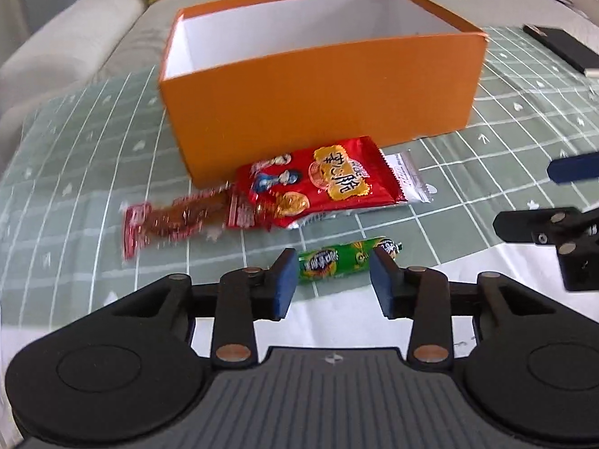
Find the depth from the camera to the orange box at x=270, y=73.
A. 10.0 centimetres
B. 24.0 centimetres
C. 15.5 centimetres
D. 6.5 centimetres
B.
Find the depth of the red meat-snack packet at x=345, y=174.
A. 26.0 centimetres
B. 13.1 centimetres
A.
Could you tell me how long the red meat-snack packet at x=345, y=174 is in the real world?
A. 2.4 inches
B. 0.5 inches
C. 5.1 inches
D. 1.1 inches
C.
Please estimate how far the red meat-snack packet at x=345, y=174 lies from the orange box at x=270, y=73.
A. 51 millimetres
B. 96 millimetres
B.
